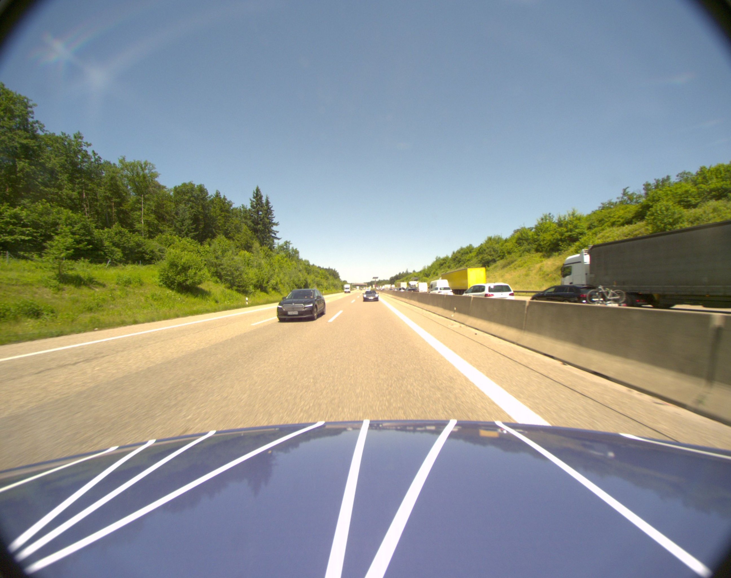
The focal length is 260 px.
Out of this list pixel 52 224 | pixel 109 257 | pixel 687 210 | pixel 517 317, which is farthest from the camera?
pixel 687 210

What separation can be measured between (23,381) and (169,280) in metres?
22.8

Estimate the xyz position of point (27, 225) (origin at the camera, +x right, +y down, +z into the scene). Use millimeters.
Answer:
(-28150, -5520, 21313)

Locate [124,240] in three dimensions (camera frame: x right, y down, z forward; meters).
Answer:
(-27.06, -5.74, 28.65)

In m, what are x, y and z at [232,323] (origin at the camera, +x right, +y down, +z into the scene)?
(-7.21, 1.69, 13.74)

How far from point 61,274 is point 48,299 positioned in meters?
2.90

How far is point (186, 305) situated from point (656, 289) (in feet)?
107

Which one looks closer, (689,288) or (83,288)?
(689,288)

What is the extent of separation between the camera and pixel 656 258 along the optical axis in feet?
42.7

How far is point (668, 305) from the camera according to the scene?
43.7ft

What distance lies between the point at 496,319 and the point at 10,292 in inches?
907

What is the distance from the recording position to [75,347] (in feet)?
28.3

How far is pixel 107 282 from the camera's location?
1923 cm

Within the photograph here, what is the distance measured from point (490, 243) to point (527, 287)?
125 ft

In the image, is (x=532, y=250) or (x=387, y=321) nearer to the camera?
(x=387, y=321)

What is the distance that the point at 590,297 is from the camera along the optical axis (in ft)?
42.9

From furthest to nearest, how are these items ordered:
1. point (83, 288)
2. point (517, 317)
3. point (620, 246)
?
point (83, 288) > point (620, 246) > point (517, 317)

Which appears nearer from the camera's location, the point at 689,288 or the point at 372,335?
the point at 372,335

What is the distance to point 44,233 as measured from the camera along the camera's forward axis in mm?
21978

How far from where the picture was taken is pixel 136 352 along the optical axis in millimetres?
7561

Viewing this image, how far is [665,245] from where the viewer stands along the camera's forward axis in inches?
495

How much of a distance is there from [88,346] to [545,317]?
13.7 metres

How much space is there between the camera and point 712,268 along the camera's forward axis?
35.7ft
